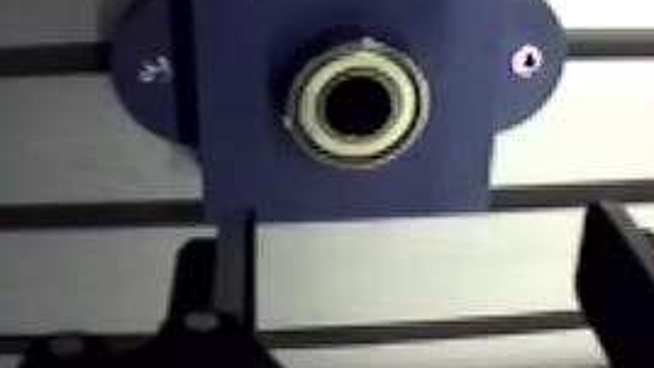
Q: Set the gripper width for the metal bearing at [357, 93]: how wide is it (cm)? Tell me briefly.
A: Close to 3.2 centimeters.
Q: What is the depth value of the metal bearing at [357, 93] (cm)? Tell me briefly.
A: Its depth is about 22.6 centimeters.
